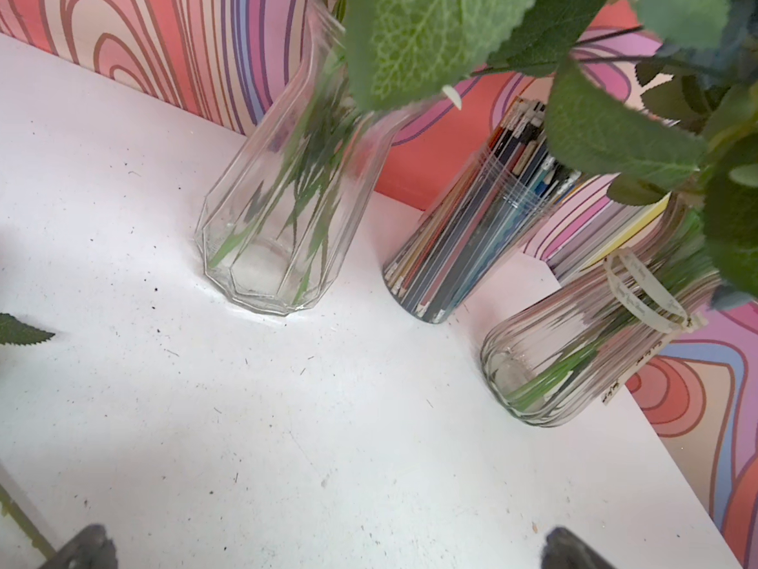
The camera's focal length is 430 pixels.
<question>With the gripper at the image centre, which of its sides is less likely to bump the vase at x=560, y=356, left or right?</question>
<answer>left</answer>
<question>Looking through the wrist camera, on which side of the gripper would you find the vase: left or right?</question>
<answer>right</answer>
